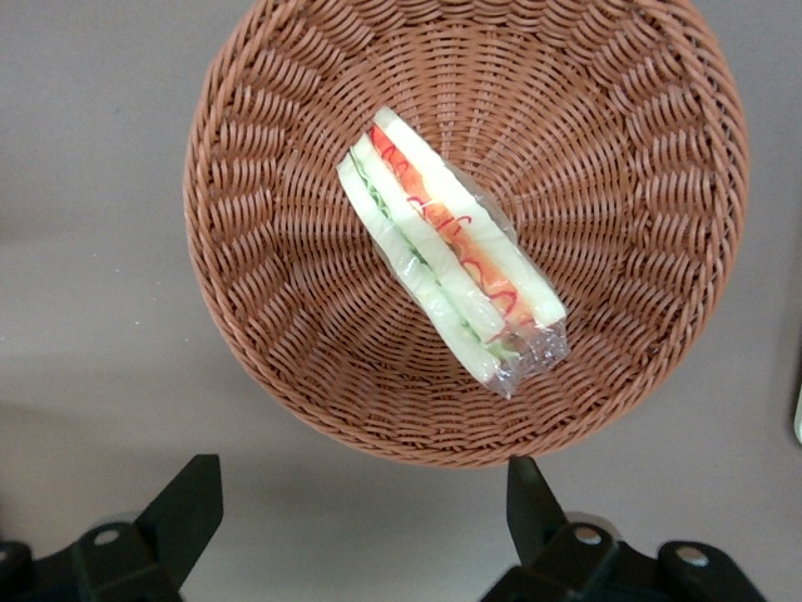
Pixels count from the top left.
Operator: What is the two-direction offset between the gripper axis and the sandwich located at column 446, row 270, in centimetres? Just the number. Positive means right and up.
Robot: [3.1, 6.0]
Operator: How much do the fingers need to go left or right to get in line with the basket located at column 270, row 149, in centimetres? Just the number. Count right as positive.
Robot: -6.5
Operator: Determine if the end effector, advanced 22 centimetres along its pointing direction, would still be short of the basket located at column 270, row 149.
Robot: no
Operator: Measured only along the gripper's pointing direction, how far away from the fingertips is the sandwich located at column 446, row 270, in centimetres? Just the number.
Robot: 5.9
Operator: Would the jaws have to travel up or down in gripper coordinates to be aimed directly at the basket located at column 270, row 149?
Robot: up
